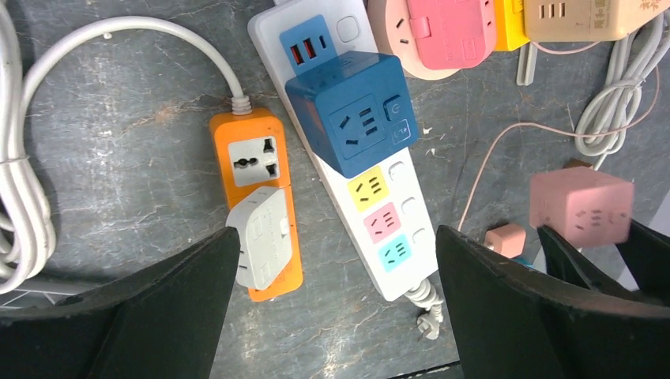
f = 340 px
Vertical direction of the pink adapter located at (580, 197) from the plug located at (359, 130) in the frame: down
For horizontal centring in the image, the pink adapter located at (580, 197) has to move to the left.
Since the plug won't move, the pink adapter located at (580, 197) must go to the left in the image to meet it.
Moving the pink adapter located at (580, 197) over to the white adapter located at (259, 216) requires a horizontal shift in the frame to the left.
